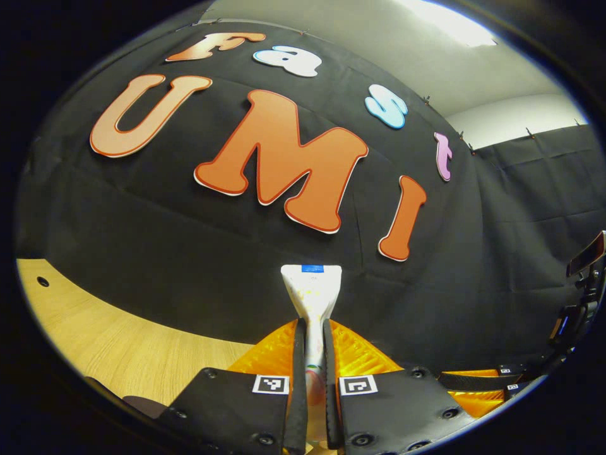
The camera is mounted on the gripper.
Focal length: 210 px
How far away from the viewer does the spot at pixel (x=162, y=325) sit?
=> 14.0 in
Distance from the spot at pixel (x=240, y=128) to the spot at pixel (x=162, y=325)?
=> 22.6 in
How far from the camera would you say the spot at pixel (x=240, y=128) is?
=> 16.0 in
